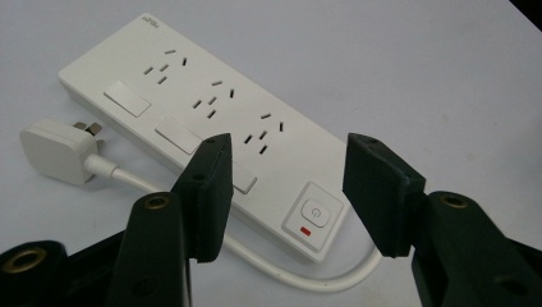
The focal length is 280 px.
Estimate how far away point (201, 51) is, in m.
0.214
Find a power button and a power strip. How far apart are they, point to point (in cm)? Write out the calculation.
Power button: pixel (315, 214), depth ~ 17.5 cm
Power strip: pixel (205, 120), depth ~ 19.0 cm
Difference in the image plane ~ 9.5 cm
Depth difference = 19.0 - 17.5 = 1.5 cm
Total distance = sqrt(difference in the image plane**2 + depth difference**2) = sqrt(9.5**2 + 1.5**2) = 9.6 cm
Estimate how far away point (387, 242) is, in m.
0.083
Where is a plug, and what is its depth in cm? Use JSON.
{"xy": [55, 150], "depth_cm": 15.9}
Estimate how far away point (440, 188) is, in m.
0.235
